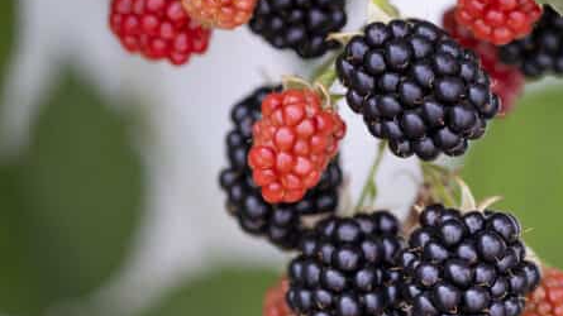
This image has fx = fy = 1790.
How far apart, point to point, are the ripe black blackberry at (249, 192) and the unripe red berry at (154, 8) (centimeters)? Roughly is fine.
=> The distance of the ripe black blackberry at (249, 192) from the unripe red berry at (154, 8) is about 3 cm.
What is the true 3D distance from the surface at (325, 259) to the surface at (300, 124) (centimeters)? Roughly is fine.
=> The straight-line distance between the surface at (325, 259) and the surface at (300, 124) is 2 cm.
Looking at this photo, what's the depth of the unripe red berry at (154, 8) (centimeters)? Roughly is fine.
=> Along the camera's viewing axis, the unripe red berry at (154, 8) is 28 cm out.
